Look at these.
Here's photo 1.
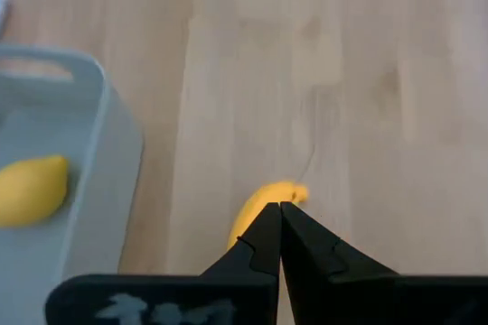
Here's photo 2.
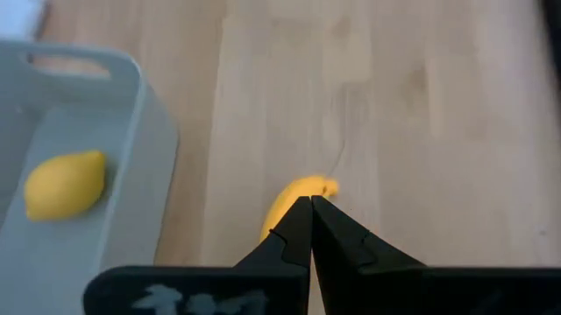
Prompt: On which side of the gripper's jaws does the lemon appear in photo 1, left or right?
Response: left

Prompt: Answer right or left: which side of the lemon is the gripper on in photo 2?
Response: right

